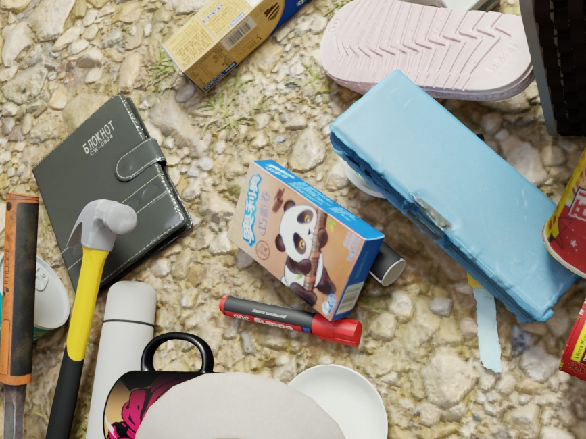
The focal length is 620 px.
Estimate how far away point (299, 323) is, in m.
0.579
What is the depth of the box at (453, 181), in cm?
52.2
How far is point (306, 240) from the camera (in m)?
0.561
